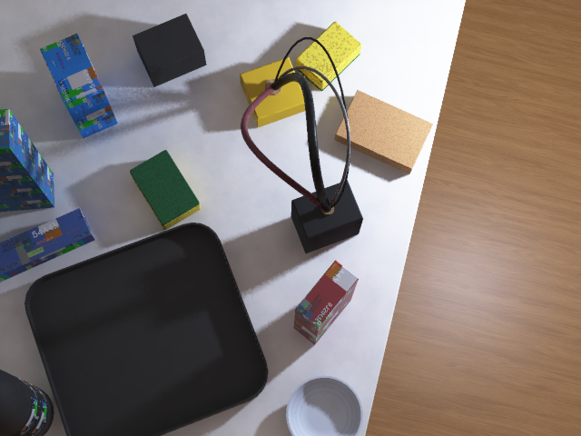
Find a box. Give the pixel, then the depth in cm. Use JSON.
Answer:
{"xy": [325, 302], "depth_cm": 150.8}

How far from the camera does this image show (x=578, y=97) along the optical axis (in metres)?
2.444

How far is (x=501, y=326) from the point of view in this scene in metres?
2.311

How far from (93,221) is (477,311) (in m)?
0.952

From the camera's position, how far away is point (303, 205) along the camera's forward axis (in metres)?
1.618

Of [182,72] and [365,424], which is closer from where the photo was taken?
[365,424]

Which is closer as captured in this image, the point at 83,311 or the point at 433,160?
the point at 83,311

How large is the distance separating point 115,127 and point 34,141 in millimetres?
130

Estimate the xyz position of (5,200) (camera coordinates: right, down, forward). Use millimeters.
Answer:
(-432, -27, 1656)

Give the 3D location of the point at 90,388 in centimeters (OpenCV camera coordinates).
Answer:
(-30.2, 25.7, 164.4)

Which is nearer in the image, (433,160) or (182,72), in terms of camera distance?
(182,72)

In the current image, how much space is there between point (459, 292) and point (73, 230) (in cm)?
96.6

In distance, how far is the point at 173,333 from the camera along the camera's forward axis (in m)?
1.666

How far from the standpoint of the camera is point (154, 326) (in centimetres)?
166.9

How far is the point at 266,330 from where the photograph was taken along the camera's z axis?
1.672m

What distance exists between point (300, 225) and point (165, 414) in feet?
1.141

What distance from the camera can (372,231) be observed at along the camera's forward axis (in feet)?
5.621

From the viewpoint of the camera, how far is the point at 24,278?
168.9 centimetres
